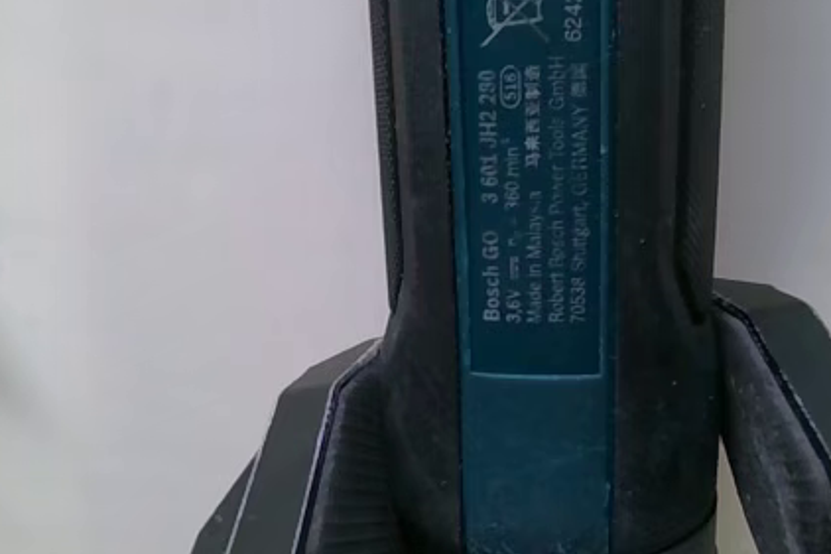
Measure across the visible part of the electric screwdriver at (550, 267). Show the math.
Physical span ≈ 3.2 cm
Endpoints: (388, 267), (711, 267)
Apparent span = 711 - 388 = 323 px
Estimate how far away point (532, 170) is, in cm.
6.9
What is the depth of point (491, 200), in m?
0.071
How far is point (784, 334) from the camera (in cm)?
7.5
